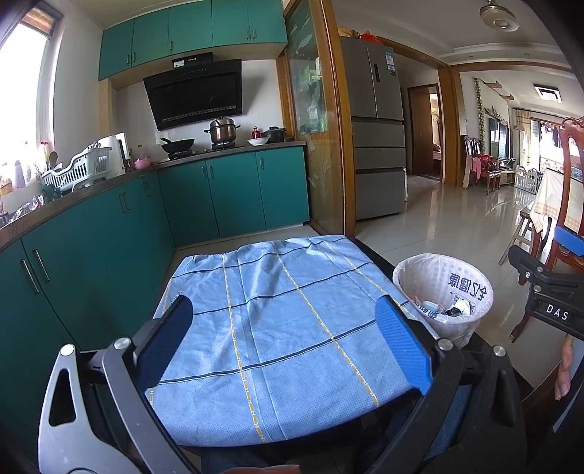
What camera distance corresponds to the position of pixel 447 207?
2.25 meters

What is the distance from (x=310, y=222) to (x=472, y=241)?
1558 mm

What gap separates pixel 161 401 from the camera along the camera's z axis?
22.6 centimetres

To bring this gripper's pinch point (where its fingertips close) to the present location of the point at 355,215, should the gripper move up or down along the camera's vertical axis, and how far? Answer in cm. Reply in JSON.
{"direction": "up", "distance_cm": 18.4}

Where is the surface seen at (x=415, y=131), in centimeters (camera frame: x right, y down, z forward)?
(286.0, -221.7, 384.8)

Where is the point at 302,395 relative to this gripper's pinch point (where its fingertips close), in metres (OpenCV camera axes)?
(0.026, 0.183, 0.116)

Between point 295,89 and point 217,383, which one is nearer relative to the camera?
point 217,383

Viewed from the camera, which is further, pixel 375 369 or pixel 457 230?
pixel 457 230

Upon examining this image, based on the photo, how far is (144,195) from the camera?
49.04 inches

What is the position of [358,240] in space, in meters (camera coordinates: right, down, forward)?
(0.606, 0.049, 1.717)

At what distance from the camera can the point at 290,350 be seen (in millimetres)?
326

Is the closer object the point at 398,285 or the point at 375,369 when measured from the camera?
the point at 375,369

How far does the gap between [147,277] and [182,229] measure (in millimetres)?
772

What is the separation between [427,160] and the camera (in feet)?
13.62

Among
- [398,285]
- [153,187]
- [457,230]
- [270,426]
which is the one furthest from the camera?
[457,230]

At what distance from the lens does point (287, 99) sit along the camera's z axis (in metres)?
1.97

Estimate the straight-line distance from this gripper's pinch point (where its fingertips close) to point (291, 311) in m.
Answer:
0.31

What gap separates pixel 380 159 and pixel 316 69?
39.99 inches

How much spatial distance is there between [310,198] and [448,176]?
3299mm

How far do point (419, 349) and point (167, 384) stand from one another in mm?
358

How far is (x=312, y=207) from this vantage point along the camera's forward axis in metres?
2.00

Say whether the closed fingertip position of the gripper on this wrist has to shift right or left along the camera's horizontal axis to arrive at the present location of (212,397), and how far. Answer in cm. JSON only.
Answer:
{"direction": "left", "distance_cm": 9.9}

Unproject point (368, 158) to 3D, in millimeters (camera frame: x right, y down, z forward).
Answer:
(771, -686, 1836)

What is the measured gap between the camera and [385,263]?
4.435ft

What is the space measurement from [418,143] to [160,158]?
4.84 meters

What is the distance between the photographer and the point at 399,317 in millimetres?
89

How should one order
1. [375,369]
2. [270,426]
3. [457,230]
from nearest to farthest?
[270,426] → [375,369] → [457,230]
